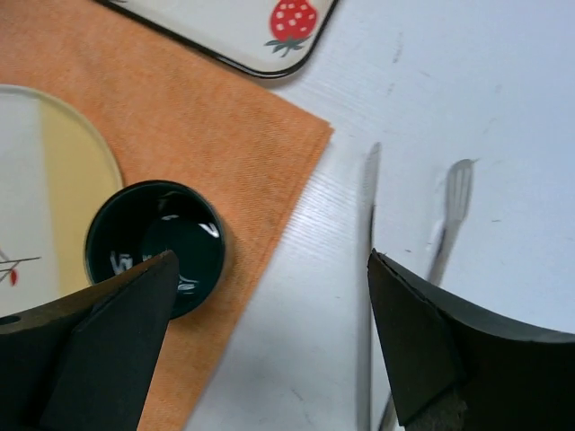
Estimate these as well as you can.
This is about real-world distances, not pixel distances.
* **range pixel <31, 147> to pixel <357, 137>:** 28.6 cm.
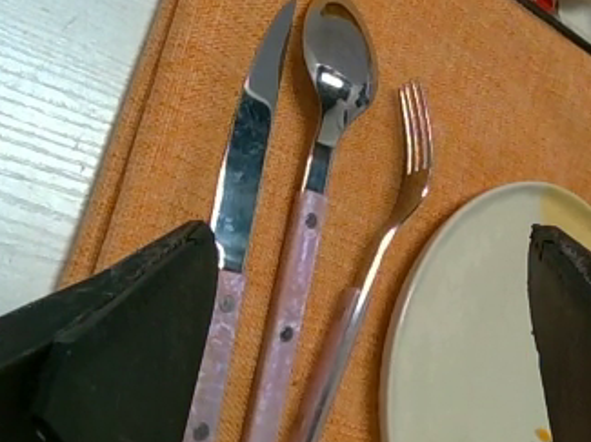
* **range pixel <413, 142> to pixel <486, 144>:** 5.6 cm.
